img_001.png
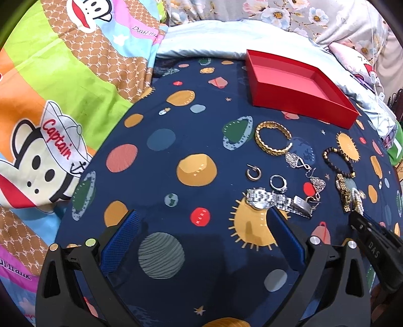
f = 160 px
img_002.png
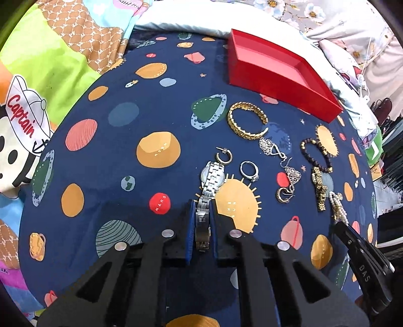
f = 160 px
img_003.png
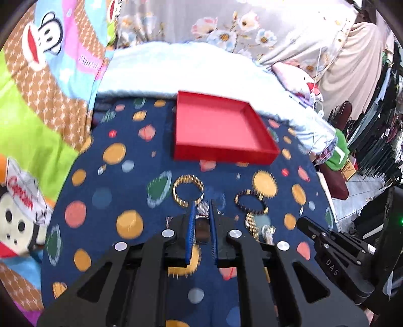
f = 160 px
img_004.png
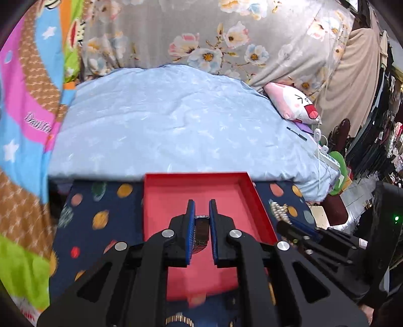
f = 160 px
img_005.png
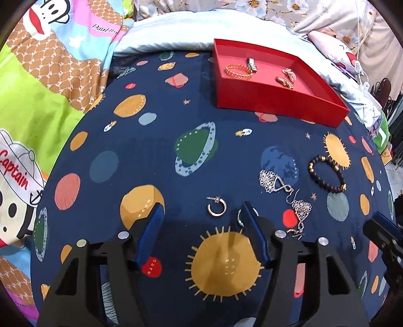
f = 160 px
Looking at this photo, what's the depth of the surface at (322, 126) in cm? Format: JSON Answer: {"result_cm": 20.6}
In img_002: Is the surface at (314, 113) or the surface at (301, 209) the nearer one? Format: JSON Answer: {"result": "surface at (301, 209)"}
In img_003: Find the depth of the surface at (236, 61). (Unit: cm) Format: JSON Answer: {"result_cm": 92.3}
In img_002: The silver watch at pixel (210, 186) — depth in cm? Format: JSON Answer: {"result_cm": 14.5}
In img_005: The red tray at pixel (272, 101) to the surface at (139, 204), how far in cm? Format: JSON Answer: {"result_cm": 20.6}
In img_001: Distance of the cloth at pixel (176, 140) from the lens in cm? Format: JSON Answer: {"result_cm": 21.0}
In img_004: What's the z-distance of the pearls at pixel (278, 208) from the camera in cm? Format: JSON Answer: {"result_cm": 37.4}
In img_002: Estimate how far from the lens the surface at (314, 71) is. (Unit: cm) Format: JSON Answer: {"result_cm": 27.7}
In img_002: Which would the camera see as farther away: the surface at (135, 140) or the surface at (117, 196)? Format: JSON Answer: {"result": "surface at (135, 140)"}
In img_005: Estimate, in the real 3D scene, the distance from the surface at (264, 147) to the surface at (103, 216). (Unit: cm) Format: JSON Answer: {"result_cm": 19.4}
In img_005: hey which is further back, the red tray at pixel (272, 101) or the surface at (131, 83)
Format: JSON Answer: {"result": "surface at (131, 83)"}
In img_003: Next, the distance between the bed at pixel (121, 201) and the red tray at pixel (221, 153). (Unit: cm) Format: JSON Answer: {"result_cm": 21.7}
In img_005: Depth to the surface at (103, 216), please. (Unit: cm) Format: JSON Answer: {"result_cm": 12.4}
